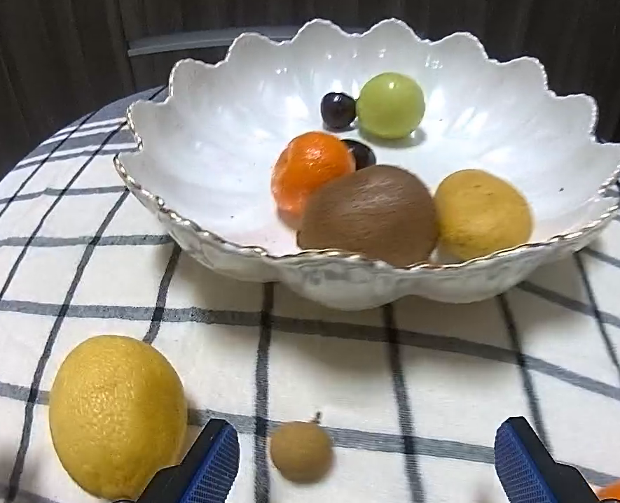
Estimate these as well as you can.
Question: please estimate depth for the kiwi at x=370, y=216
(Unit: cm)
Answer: Approx. 17.7 cm.

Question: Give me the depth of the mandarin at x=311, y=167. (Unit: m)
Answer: Approx. 0.218 m.

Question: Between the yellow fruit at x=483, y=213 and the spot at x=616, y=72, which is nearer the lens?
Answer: The yellow fruit at x=483, y=213.

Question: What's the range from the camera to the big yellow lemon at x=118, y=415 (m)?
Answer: Approx. 0.123 m.

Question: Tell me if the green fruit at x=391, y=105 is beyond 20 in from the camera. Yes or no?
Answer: No.

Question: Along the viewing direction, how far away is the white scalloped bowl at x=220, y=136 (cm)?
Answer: Approx. 28.9 cm.

